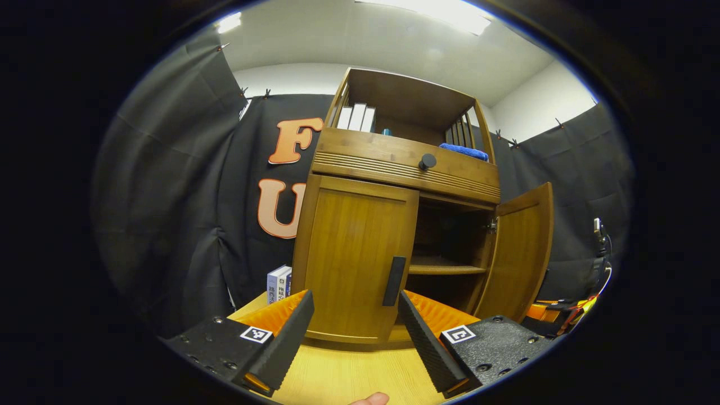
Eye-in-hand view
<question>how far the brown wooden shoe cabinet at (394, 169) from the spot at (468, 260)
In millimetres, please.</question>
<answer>472 mm</answer>
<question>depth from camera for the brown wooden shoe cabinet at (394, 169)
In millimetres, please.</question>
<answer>444 mm</answer>
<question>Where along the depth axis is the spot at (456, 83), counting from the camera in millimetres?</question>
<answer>1488 mm</answer>
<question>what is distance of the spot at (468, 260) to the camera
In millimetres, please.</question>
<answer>546 mm</answer>
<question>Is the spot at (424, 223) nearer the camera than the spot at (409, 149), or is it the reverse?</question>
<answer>the spot at (409, 149)</answer>
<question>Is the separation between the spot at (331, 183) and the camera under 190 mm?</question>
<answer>no</answer>
